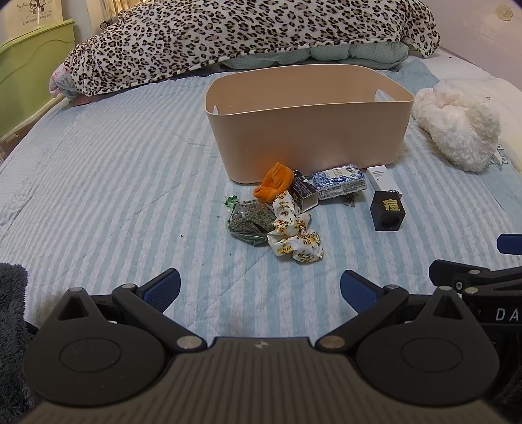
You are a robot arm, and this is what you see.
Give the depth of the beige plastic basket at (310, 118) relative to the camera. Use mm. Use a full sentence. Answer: From the viewpoint of this photo, the beige plastic basket at (310, 118) is 261 millimeters away.
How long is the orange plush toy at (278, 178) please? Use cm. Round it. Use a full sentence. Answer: The real-world length of the orange plush toy at (278, 178) comes to approximately 5 centimeters.
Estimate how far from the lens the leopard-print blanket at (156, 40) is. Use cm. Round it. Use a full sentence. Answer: The camera is separated from the leopard-print blanket at (156, 40) by 61 centimeters.
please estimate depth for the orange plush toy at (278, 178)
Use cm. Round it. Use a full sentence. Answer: The z-distance from the camera to the orange plush toy at (278, 178) is 29 centimeters.
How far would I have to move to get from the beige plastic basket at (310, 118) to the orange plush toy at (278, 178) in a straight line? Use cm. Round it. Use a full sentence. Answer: The distance separating the beige plastic basket at (310, 118) and the orange plush toy at (278, 178) is roughly 8 centimeters.
